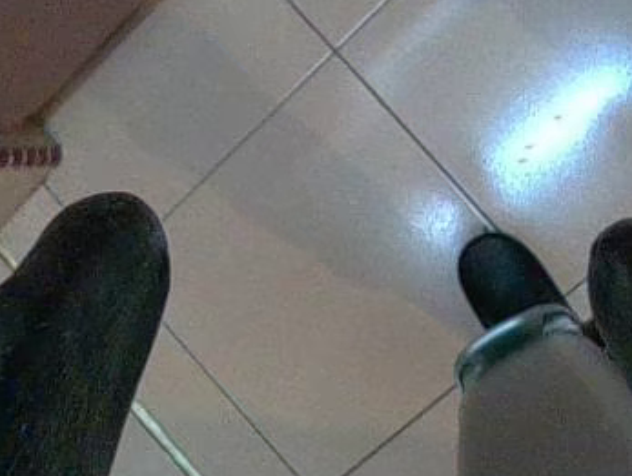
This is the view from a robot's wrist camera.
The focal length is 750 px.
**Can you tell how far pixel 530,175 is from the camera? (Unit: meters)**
0.608 m

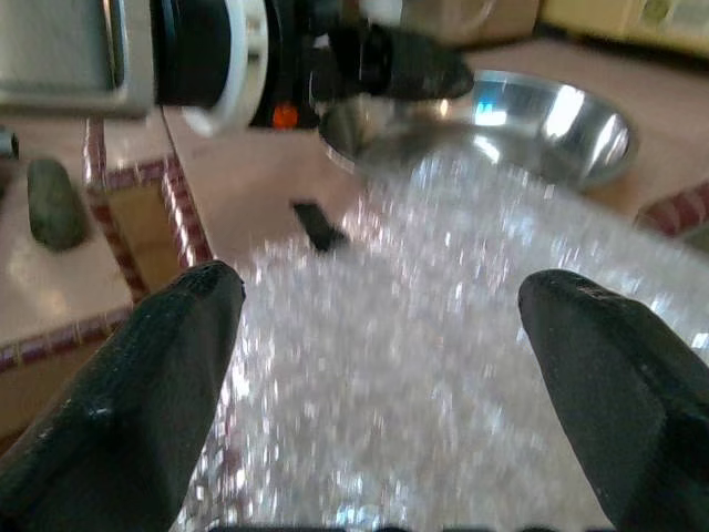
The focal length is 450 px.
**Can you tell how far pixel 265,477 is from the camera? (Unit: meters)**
0.112 m

